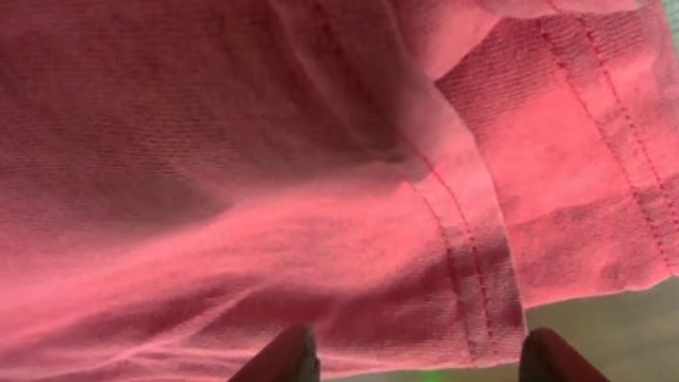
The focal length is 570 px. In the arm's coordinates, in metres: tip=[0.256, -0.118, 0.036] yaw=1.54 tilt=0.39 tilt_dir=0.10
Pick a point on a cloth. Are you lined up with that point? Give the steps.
Cloth: pixel (273, 86)
Spot straight below the gripper: (410, 199)
Offset right in the image ≈ -0.023 m
Offset up in the image ≈ 0.030 m
Image right, in the arm's axes = (cos(yaw), sin(yaw)) = (cos(1.54), sin(1.54)) = (0.031, 1.000)
Image up, in the arm's axes = (-sin(yaw), cos(yaw)) = (-1.000, 0.031)
Move = offset right * image right + offset up * image up = -0.023 * (0.031, 1.000) + 0.030 * (-1.000, 0.031) = (-0.031, -0.022) m
New position = tip + move = (0.256, -0.118) + (-0.031, -0.022) = (0.225, -0.140) m
Length of the move = sqrt((-0.031)^2 + (-0.022)^2) = 0.038 m
Lined up (within 0.02 m)? 0.038 >= 0.02, so no
